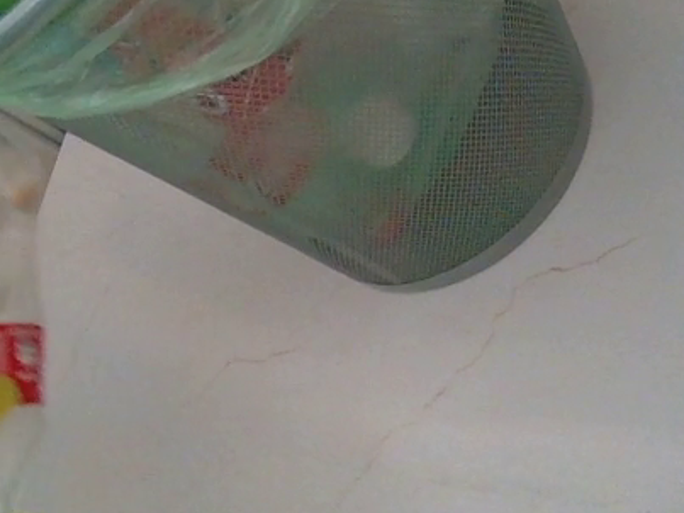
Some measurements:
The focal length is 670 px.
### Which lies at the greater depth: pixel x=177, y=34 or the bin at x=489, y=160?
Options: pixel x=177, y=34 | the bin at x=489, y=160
the bin at x=489, y=160

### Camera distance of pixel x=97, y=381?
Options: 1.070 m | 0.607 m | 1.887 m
0.607 m

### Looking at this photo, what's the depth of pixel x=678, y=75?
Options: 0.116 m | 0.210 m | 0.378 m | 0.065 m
0.378 m

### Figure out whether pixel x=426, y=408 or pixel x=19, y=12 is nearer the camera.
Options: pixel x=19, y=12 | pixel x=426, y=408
pixel x=19, y=12

